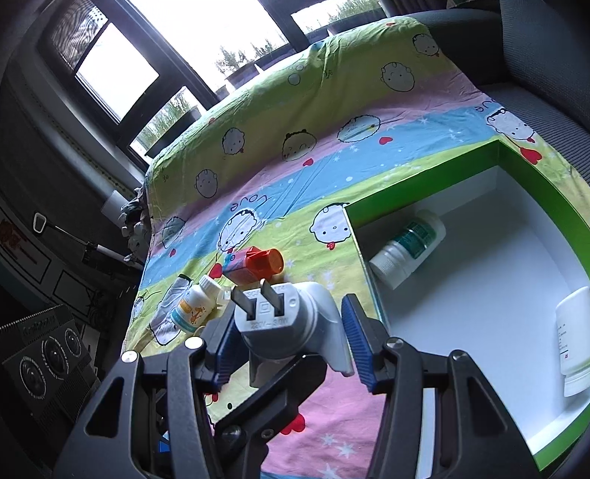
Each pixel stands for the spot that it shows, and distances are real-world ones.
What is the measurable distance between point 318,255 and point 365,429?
217mm

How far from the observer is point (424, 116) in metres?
0.343

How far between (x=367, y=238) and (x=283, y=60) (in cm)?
62.2

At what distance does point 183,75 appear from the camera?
0.868m

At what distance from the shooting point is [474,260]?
177 millimetres

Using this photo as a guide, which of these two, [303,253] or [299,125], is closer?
[303,253]

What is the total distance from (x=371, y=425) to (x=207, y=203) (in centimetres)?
62.9

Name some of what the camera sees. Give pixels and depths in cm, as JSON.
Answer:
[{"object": "open green box", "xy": [425, 176], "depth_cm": 19.3}, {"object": "white two-prong plug", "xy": [284, 322], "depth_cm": 8.7}]

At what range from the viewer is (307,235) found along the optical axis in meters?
0.334

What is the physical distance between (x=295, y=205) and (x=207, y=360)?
0.337 metres

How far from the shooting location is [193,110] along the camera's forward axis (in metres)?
1.098

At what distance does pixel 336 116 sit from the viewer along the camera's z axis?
48.2 centimetres

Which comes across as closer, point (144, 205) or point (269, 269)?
point (269, 269)

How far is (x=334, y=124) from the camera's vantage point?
48.9cm

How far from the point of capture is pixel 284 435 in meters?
0.170

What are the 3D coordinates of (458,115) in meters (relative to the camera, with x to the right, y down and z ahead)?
(0.306, -0.233, 0.301)

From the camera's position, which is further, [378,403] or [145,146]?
[145,146]

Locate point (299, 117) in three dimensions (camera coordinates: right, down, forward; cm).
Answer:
(1.0, -30.0, 50.8)
